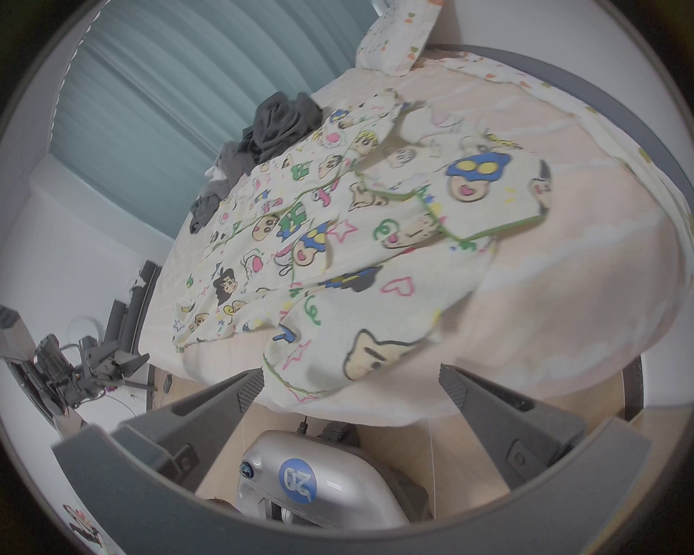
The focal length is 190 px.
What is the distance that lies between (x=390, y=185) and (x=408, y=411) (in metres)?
0.193

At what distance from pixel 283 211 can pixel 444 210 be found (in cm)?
22.2

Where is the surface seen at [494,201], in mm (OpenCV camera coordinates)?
(97, -50, 97)

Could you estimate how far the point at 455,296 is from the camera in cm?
10.8

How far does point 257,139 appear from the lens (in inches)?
15.95

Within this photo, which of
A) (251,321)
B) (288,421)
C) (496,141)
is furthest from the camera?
(288,421)

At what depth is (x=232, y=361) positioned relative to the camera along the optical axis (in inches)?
7.69

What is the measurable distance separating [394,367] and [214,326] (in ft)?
0.842

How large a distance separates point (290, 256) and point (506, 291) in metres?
0.178

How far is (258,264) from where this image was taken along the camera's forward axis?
0.763 feet

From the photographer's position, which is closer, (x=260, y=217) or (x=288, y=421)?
(x=260, y=217)

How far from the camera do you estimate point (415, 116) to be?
6.44 inches

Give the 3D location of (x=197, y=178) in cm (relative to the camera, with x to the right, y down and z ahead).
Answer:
(-145.4, -96.9, 139.4)

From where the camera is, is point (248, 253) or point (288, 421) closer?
point (248, 253)

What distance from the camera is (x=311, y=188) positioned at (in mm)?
239

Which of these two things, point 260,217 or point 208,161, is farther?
point 208,161

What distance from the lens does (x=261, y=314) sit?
18.6cm

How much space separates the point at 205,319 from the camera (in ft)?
0.845

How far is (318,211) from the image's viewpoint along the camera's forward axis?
204 millimetres

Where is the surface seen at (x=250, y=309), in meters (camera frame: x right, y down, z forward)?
(-0.111, 0.037, 0.200)

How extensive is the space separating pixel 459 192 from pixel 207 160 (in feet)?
6.718

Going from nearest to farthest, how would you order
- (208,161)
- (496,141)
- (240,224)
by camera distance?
(496,141)
(240,224)
(208,161)

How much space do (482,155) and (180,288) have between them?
0.677 metres
